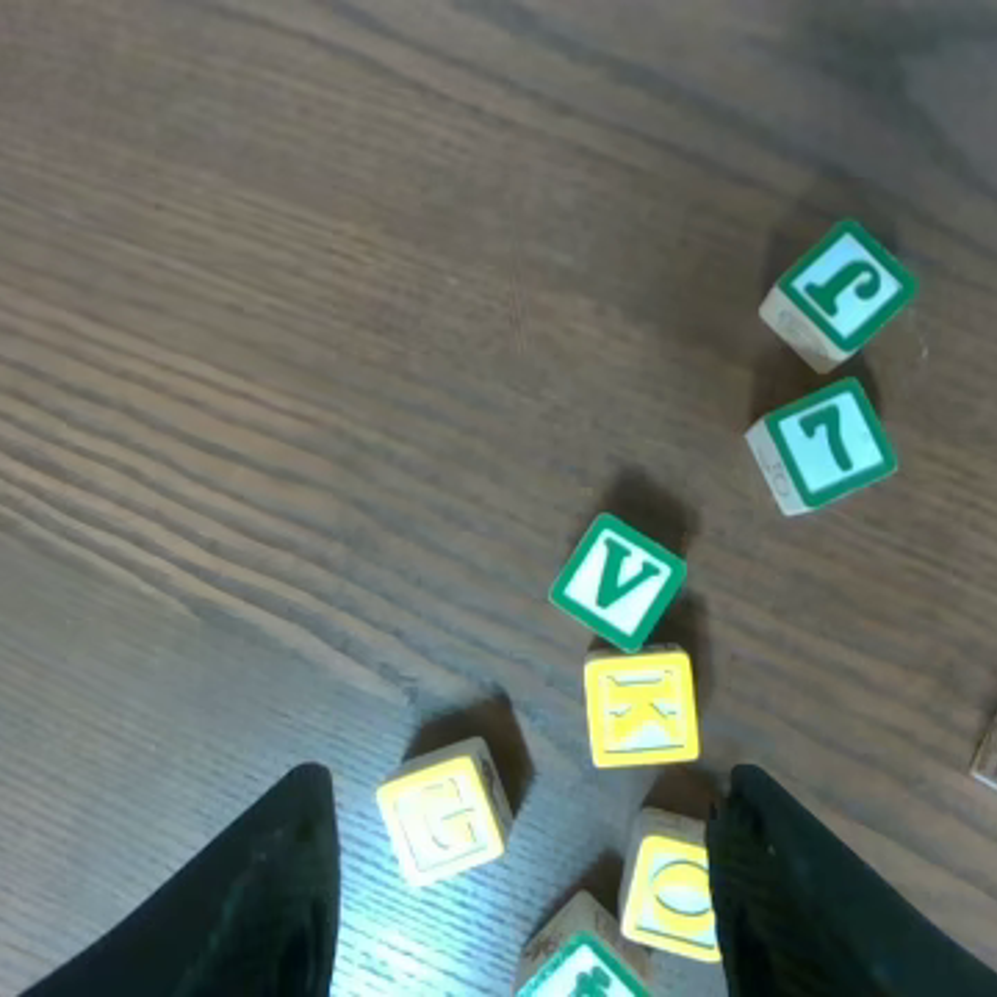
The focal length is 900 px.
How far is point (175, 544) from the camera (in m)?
0.30
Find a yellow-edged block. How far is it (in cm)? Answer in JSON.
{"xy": [444, 807], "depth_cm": 25.7}
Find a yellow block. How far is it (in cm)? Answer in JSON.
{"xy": [635, 682], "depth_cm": 25.5}
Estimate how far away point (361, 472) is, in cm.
29.7
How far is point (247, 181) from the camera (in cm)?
30.8
